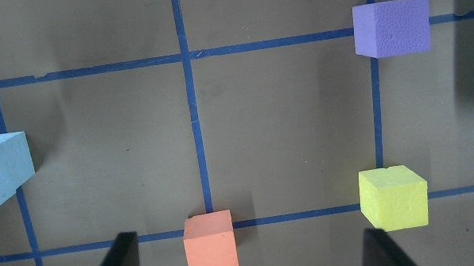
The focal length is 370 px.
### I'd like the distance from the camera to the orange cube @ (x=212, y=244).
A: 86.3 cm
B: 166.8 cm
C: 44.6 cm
C

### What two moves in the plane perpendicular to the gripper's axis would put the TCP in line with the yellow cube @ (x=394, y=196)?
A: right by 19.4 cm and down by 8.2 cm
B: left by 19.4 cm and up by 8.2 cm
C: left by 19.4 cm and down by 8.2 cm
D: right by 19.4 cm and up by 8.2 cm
A

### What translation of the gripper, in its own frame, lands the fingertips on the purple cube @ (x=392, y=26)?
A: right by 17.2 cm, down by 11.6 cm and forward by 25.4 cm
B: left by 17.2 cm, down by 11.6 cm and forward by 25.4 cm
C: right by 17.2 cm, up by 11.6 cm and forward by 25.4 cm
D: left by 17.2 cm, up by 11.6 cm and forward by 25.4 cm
C

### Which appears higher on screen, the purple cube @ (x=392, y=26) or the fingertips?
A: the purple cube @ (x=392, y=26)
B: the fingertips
A

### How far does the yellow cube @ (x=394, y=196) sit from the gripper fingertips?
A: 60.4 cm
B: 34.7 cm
B

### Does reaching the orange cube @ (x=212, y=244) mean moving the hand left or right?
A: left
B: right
A

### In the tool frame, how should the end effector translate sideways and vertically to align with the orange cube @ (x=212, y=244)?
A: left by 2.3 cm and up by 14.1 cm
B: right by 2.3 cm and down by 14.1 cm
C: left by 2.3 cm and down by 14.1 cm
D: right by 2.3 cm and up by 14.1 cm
C

